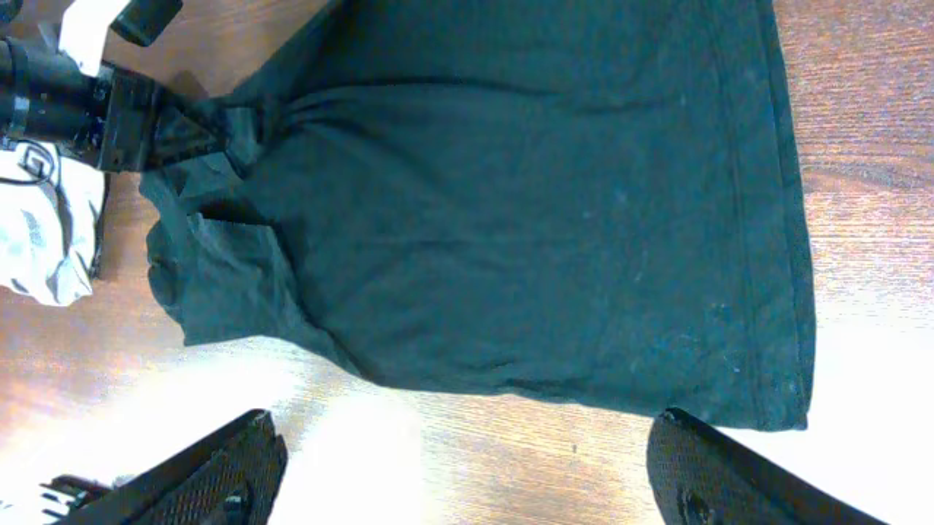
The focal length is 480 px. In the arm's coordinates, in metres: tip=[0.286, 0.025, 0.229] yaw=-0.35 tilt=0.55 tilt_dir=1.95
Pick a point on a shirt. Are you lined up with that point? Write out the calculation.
Shirt: pixel (496, 206)
Spot straight below the gripper: (601, 305)
Gap right in the image ≈ -0.073 m
Gap up in the image ≈ 0.068 m
Image right, in the arm's axes = (cos(yaw), sin(yaw)) = (cos(-0.35), sin(-0.35)) = (0.939, -0.343)
Image up, in the arm's axes = (-sin(yaw), cos(yaw)) = (0.343, 0.939)
Move = gap right × image right + gap up × image up = -0.073 × (0.939, -0.343) + 0.068 × (0.343, 0.939) = (-0.045, 0.089) m
New position = tip + move = (0.286, 0.025) + (-0.045, 0.089) = (0.241, 0.114) m
Distance to move = √((-0.045)² + 0.089²) = 0.100 m
Lined up (within 0.02 m)? 0.100 ≥ 0.02, so no
